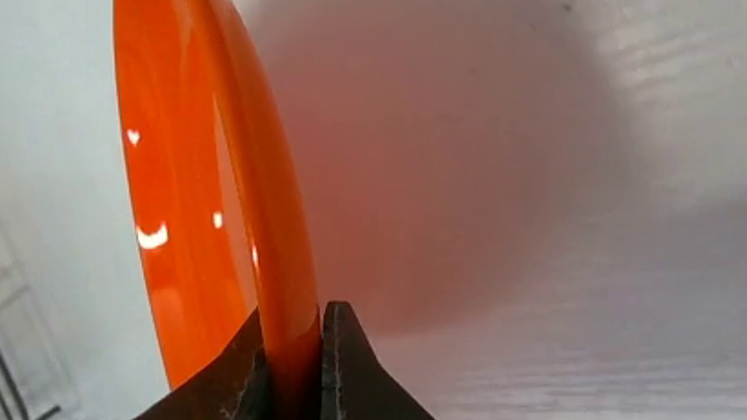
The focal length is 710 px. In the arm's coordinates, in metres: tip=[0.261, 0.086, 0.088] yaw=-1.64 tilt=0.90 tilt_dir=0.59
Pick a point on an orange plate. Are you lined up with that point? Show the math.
Orange plate: pixel (191, 159)
Where the gripper would land if lowered straight down: (449, 267)
Offset right in the picture ~ -0.082 m
Offset up in the picture ~ 0.027 m
Picture right, in the arm's axes = (cos(yaw), sin(yaw)) = (cos(-1.64), sin(-1.64)) = (-0.069, -0.998)
Picture up, in the arm's axes = (-sin(yaw), cos(yaw)) = (0.998, -0.069)
Move = offset right * picture right + offset up * picture up = -0.082 * (-0.069, -0.998) + 0.027 * (0.998, -0.069) = (0.033, 0.080) m
Target = tip + move = (0.261, 0.086) + (0.033, 0.080) = (0.294, 0.166) m
Length of the move = sqrt(0.033**2 + 0.080**2) = 0.087 m
Lined up (within 0.02 m)? 0.087 >= 0.02, so no
